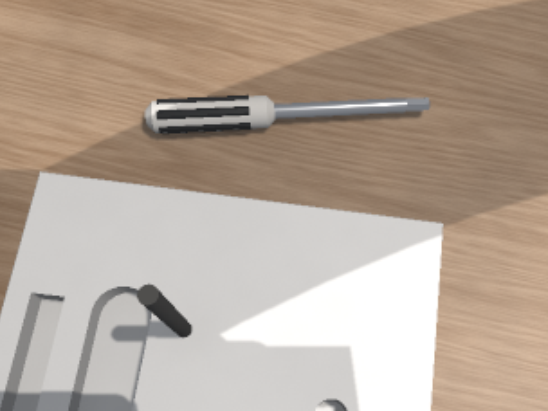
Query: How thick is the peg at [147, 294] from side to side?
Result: around 0.2 inches
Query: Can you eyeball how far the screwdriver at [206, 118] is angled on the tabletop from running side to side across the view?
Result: around 3 deg
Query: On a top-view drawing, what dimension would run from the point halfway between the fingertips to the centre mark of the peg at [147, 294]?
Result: around 3.0 inches
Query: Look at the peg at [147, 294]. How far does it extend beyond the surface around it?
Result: around 2.2 inches
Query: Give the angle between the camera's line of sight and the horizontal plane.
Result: around 69 deg
